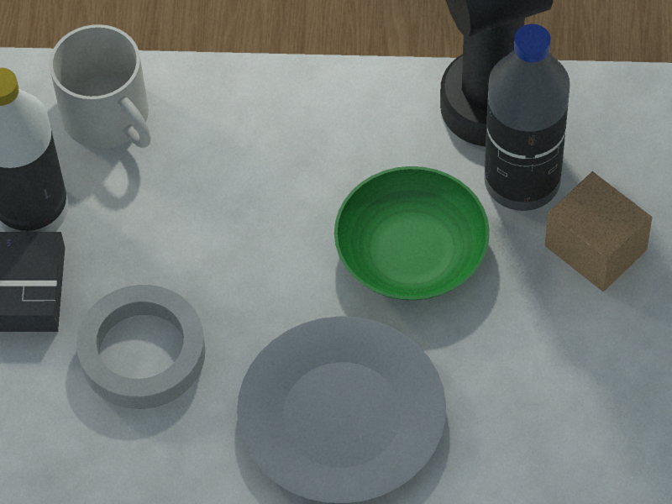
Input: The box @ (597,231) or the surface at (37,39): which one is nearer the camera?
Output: the box @ (597,231)
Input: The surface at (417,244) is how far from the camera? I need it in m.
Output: 2.16 metres
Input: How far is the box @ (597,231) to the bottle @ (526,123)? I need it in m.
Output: 0.12 metres
